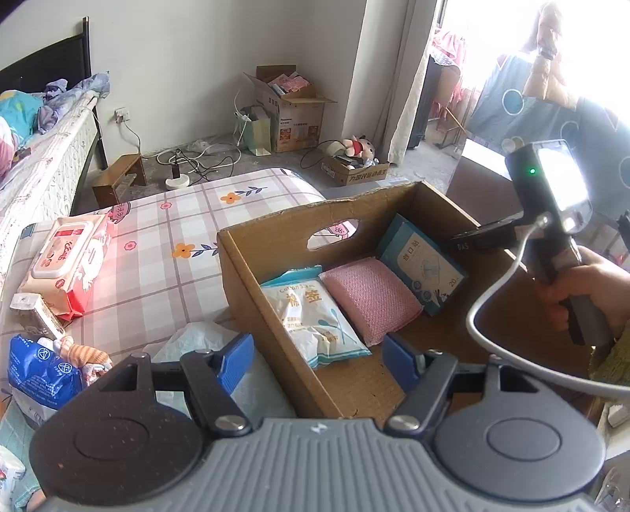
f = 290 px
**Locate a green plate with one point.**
I'd need a view that shows the green plate, and this one doesn't.

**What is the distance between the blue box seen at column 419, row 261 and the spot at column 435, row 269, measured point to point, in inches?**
Roughly 1.0 inches in a straight line.

